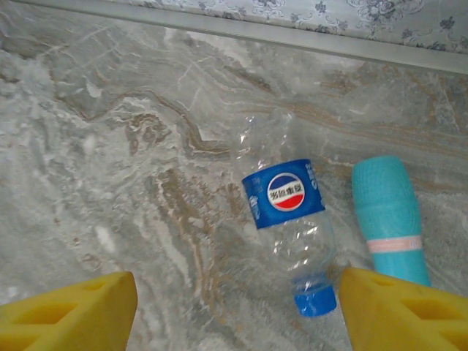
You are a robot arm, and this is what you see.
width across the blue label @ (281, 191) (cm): 5.2
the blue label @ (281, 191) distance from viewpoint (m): 0.204
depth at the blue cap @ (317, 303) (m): 0.204
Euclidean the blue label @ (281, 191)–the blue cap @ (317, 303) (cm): 8.4
